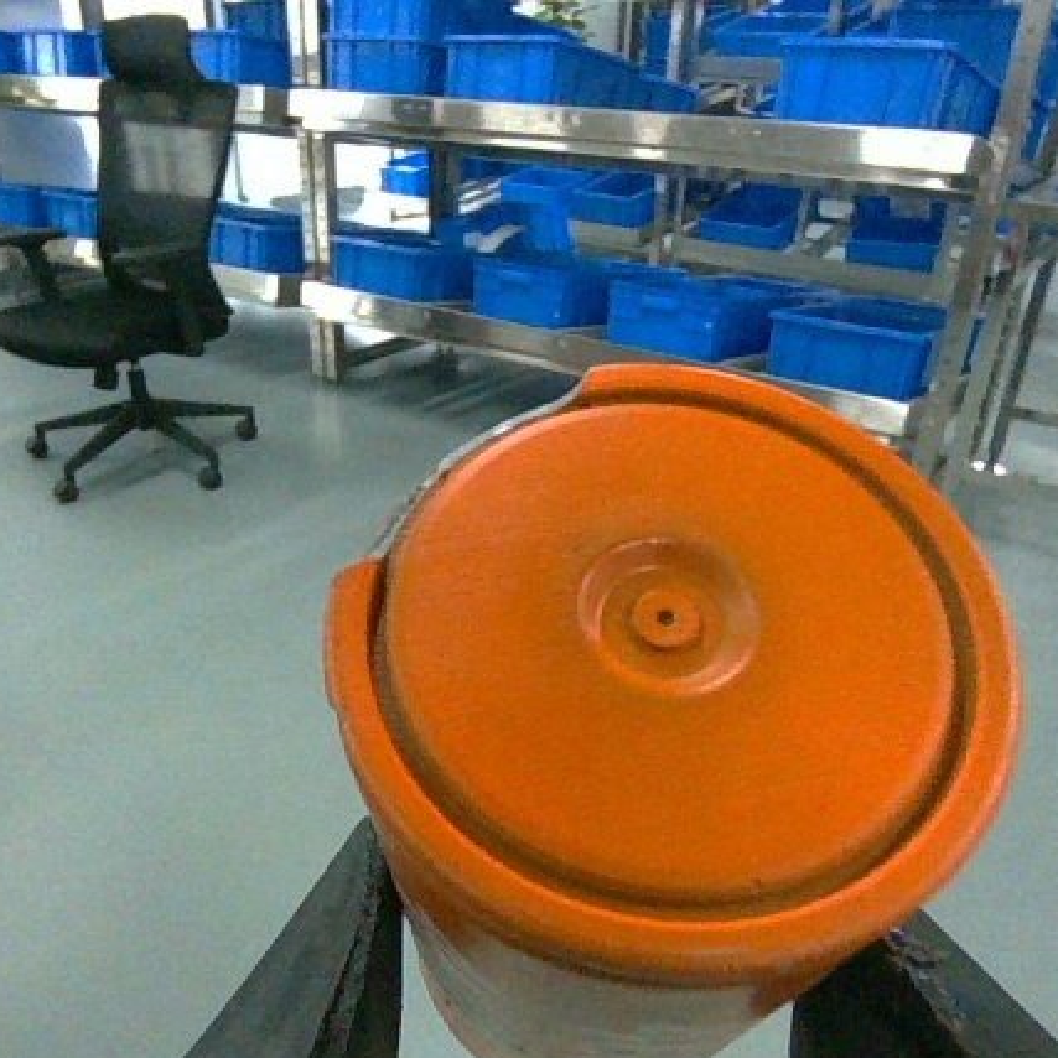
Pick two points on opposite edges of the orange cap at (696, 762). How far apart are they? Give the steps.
True span: about 4.1 cm
Edge pixels: (476, 441), (836, 966)
Span in the image = sqrt((836 - 476)^2 + (966 - 441)^2) = 637 px
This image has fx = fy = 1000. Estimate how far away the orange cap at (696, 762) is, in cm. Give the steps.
Distance = focal length * true span / span in the image = 1000 * 4.1 / 637 = 6.4 cm
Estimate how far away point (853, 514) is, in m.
0.067
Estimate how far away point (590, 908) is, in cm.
6.1
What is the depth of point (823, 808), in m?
0.061
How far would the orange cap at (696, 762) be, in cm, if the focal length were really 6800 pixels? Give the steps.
Distance = focal length * true span / span in the image = 6800 * 4.1 / 637 = 43.8 cm
